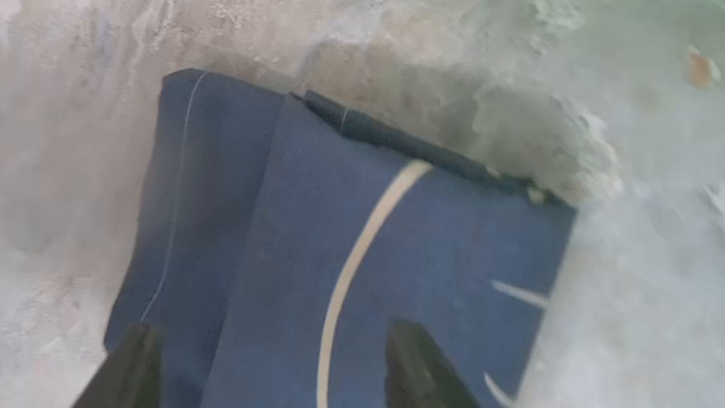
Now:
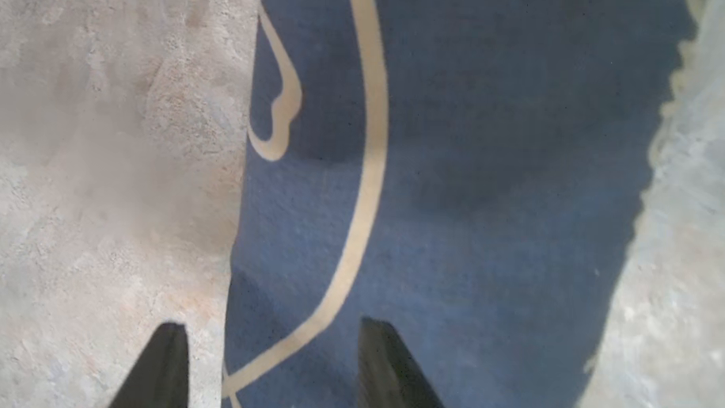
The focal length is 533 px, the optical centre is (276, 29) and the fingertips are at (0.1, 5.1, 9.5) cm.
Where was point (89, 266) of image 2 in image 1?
[58, 350]
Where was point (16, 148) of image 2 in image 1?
[20, 234]
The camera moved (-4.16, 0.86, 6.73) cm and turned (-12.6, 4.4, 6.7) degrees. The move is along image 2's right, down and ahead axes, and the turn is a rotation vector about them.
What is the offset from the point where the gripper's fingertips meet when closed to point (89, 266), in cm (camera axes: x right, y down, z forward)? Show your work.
Match in image 1: (58, 350)
Lens distortion: small, but non-square pixels can throw off triangulation
Depth by eye ~ 29.9 cm
Right of the camera ~ -10.5 cm
Down from the camera ~ 12.4 cm
Offset = (right, down, depth) - fingertips = (-10.5, 12.4, 29.9) - (0.1, 5.1, 9.5) = (-10.6, 7.3, 20.4) cm
Would the fingertips close on that exact spot? no
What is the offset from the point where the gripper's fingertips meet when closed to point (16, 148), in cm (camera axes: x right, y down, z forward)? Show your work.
Match in image 1: (20, 234)
Lens distortion: small, but non-square pixels can throw off triangulation
Depth by eye ~ 31.5 cm
Right of the camera ~ -15.4 cm
Down from the camera ~ 6.6 cm
Offset = (right, down, depth) - fingertips = (-15.4, 6.6, 31.5) - (0.1, 5.1, 9.5) = (-15.5, 1.5, 22.0) cm
Would the fingertips close on that exact spot? no
